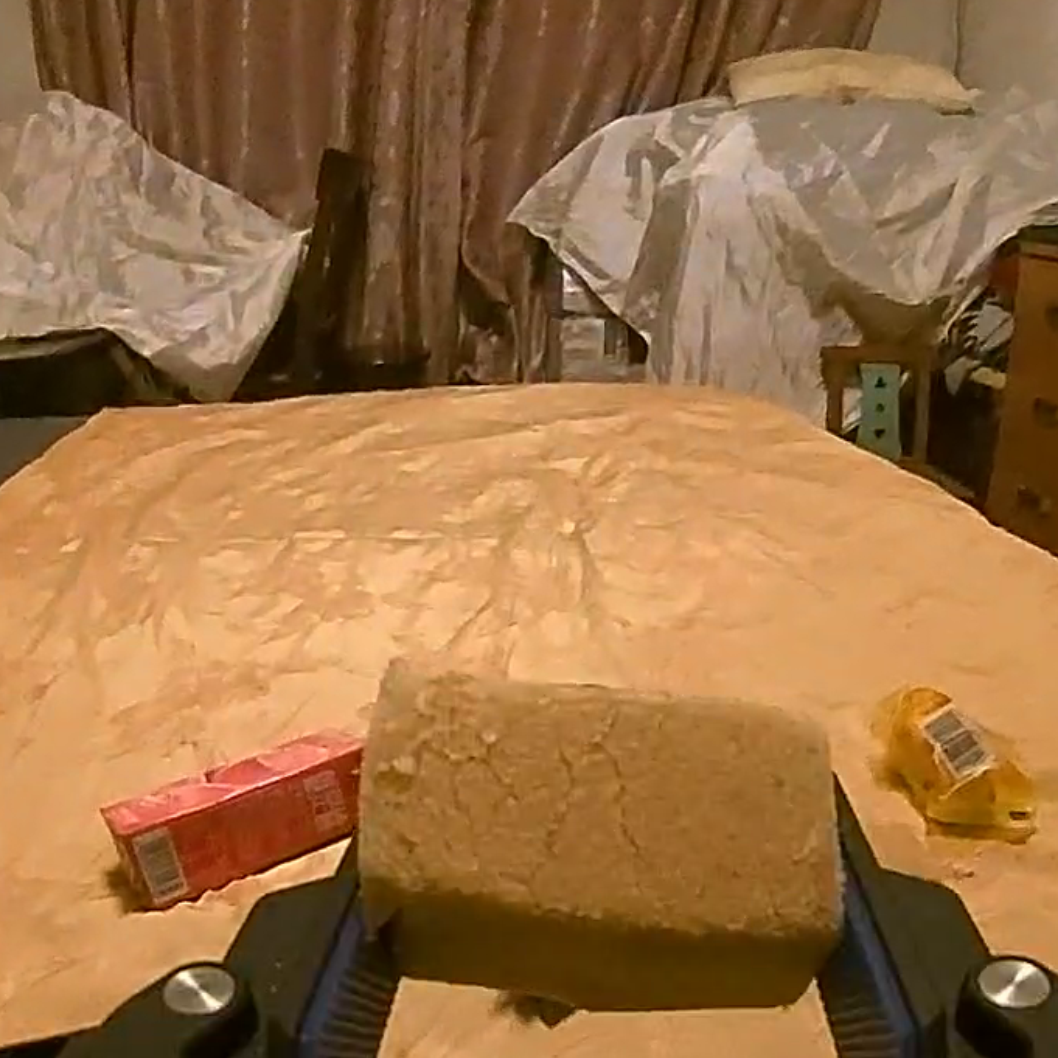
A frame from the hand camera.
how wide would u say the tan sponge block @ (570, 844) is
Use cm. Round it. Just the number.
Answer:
5
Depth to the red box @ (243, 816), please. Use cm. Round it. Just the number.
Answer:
39
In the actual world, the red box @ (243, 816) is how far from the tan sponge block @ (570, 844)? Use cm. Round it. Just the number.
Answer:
35
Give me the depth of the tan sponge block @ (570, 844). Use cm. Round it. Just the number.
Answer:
9
